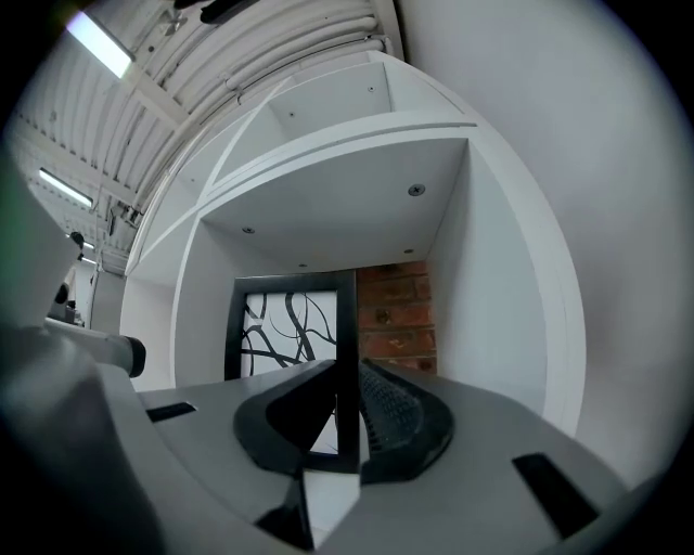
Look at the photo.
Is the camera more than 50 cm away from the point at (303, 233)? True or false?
false
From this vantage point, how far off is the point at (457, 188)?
Looks like 10.9 cm.
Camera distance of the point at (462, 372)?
About 13.0 cm from the camera.
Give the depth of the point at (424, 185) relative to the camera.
11.8 cm, roughly.
